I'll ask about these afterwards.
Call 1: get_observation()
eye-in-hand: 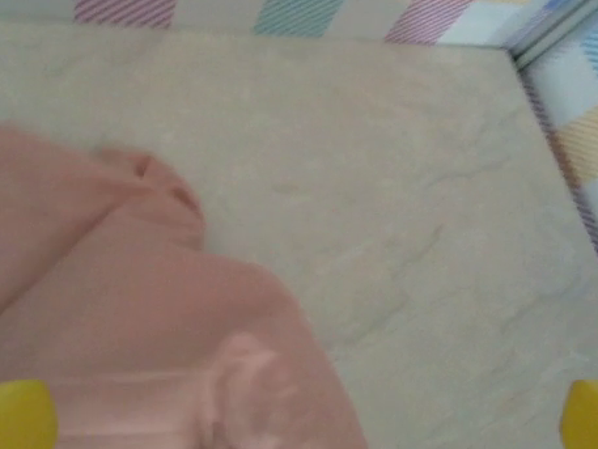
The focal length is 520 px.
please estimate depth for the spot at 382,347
About 18.6 inches
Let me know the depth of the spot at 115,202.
About 15.2 inches
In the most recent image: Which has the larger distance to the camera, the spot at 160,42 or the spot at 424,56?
The spot at 424,56
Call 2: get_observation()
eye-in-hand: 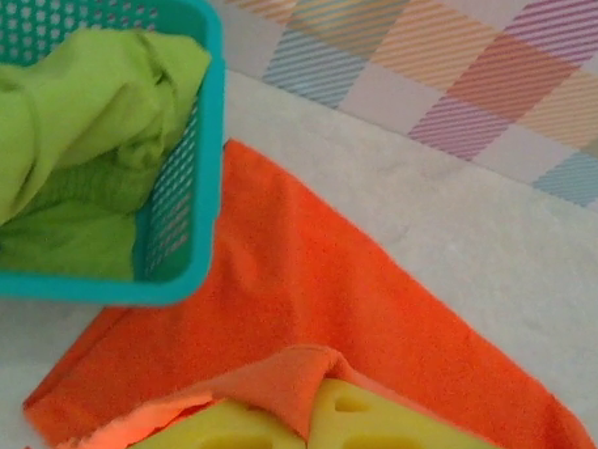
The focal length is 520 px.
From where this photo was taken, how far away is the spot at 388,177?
About 21.6 inches
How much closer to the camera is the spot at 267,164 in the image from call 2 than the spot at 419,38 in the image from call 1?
6.5 inches
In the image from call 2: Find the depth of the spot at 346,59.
About 19.7 inches
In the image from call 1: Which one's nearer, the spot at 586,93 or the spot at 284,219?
The spot at 284,219
